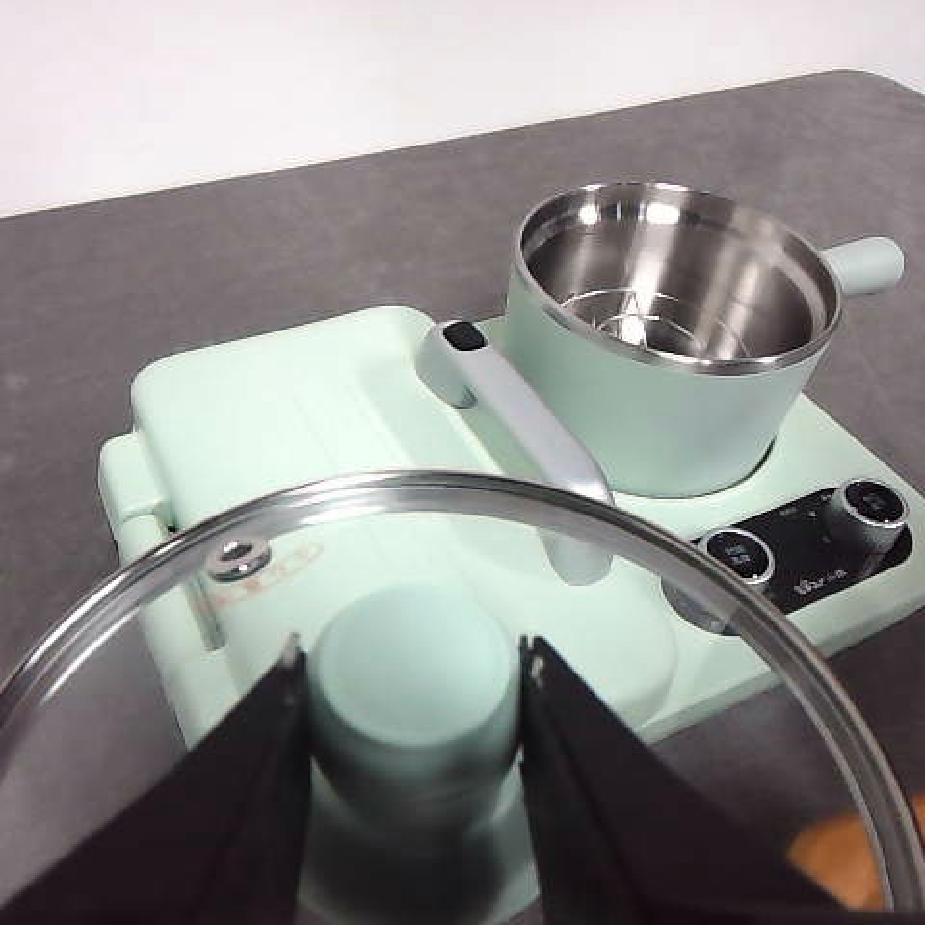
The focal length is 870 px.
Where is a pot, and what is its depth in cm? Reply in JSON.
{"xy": [673, 322], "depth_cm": 49.7}
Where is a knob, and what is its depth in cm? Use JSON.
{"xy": [866, 511], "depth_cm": 41.5}
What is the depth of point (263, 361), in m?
0.439
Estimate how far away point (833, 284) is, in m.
0.420
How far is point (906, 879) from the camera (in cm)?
13.3
